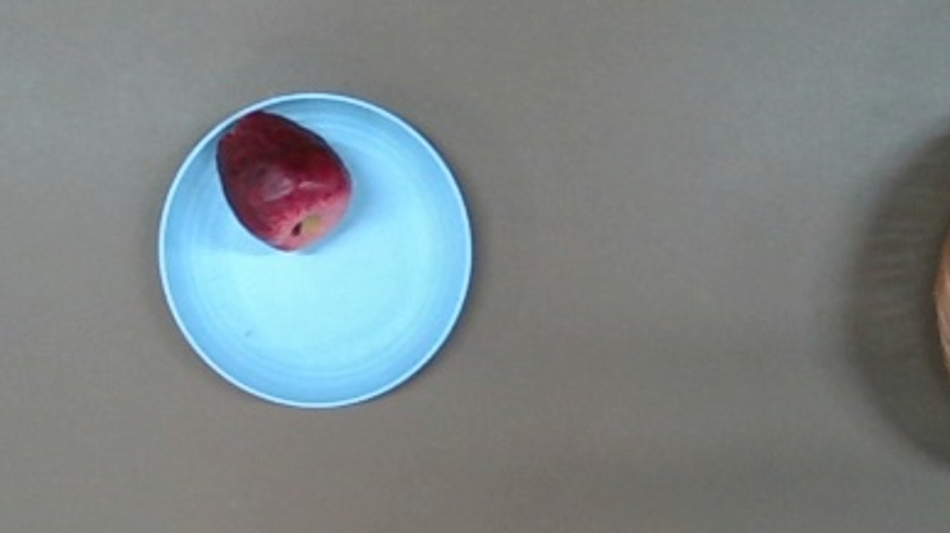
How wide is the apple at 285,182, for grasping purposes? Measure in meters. 0.084 meters
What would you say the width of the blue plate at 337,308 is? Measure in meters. 0.200 meters
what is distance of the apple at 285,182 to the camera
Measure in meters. 0.538 meters
